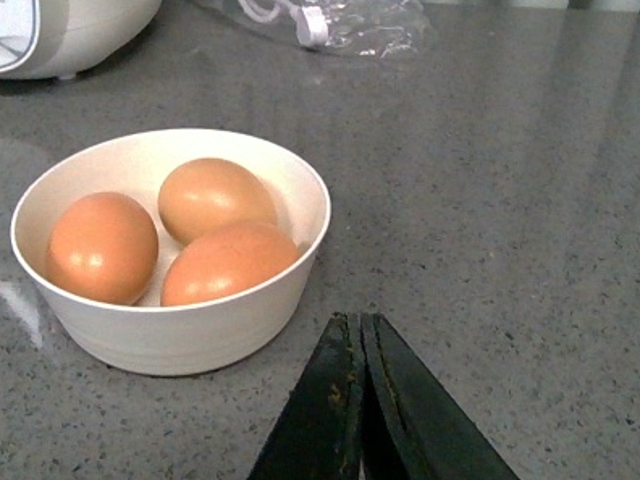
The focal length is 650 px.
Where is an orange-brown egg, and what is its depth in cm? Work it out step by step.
Position in the image: (209, 194)
Opposite edges: (158, 208), (264, 185)
Span in pixels = √((264 - 158)² + (208 - 185)²) = 108 px
True span ≈ 4.6 cm
Depth = focal length · true span / span in pixels = 650 · 4.6 / 108 = 27.7 cm
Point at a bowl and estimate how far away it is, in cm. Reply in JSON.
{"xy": [154, 340], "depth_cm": 21.1}
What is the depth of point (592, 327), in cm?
26.1
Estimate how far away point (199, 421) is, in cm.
22.1
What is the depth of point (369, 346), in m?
0.089
